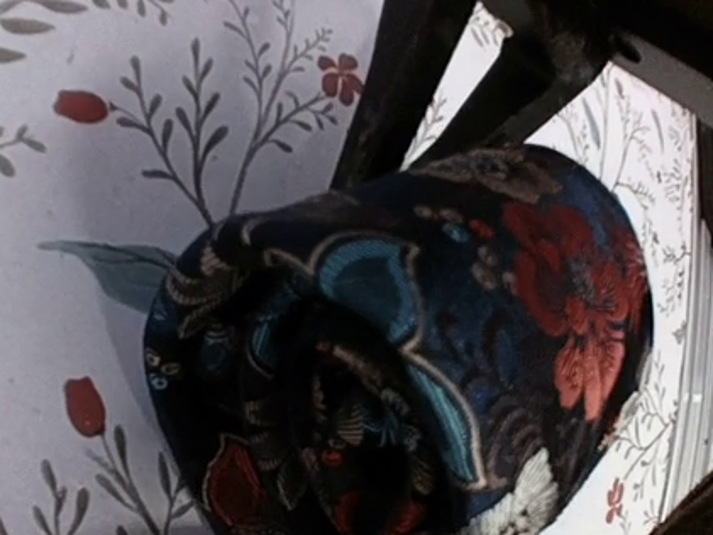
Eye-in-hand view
The distance between the lens and the spot at pixel (x=197, y=280) is 69 mm.
The camera sees the spot at pixel (x=632, y=310) at a depth of 81 mm.
The distance from the spot at pixel (x=678, y=434) to the spot at pixel (x=127, y=532) is 273 mm.
The direct distance between the spot at pixel (x=632, y=310) and the spot at pixel (x=712, y=65) works out to 53 mm.
In this photo, of the spot at pixel (x=712, y=65) and the spot at pixel (x=642, y=507), the more distant one is the spot at pixel (x=642, y=507).
The camera is separated from the spot at pixel (x=268, y=171) by 112 mm.
Relative to the camera, the spot at pixel (x=678, y=434) sits at a depth of 259 mm.
